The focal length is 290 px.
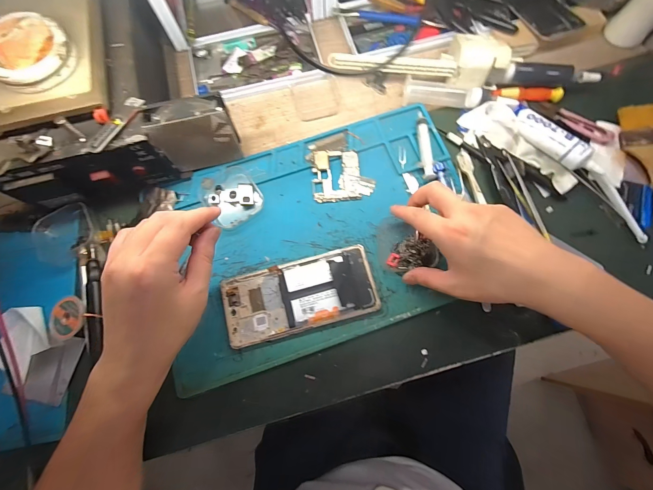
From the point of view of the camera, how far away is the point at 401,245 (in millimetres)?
321

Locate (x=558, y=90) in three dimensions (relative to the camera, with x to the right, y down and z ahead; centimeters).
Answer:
(29.9, -19.9, 37.3)

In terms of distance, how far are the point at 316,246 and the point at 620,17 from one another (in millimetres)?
522

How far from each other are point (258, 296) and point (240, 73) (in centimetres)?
31.4

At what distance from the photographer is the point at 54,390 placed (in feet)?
0.974

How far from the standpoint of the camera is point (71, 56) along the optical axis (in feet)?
0.901

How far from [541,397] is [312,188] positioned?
1.144 metres

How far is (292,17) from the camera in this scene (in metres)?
0.413

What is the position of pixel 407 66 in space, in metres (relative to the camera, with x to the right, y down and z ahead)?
(0.105, -0.232, 0.377)

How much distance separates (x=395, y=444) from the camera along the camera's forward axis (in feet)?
1.821

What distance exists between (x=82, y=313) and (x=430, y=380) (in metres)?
0.586

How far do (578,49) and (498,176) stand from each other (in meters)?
0.254

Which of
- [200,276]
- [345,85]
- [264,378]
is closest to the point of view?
[200,276]

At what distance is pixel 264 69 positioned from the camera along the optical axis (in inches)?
16.00

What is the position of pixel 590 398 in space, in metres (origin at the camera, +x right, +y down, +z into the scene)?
(0.841, 0.488, 0.922)

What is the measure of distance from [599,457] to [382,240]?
45.23 inches

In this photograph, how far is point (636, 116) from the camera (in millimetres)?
358

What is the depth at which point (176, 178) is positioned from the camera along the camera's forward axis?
0.357m

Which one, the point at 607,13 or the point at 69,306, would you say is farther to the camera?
the point at 607,13

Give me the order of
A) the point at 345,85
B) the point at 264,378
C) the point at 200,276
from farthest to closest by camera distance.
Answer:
the point at 345,85
the point at 264,378
the point at 200,276

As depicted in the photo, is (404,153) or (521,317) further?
(404,153)

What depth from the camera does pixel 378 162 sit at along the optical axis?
36.3 cm
